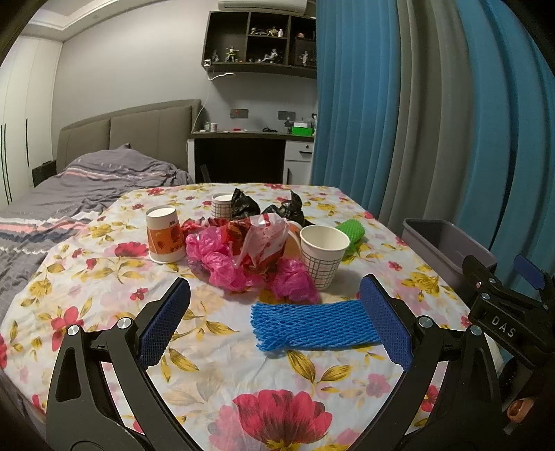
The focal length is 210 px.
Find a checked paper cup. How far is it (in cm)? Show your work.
Location: (324, 255)
Edges: (300, 247), (339, 265)
Span in the image = √((339 − 300)² + (265 − 247)²) = 43 px
Actual span ≈ 5.7 cm
Depth = focal length × actual span ÷ span in the image = 210 × 5.7 ÷ 43 = 27.8 cm
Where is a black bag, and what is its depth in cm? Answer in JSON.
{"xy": [246, 205], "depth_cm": 34.9}
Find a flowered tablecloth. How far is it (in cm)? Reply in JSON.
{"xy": [215, 361], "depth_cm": 17.5}
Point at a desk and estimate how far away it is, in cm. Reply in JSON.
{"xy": [243, 156], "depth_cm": 163.0}
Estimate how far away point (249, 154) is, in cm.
160.8
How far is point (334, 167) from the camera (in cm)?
116.8
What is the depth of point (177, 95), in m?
1.582
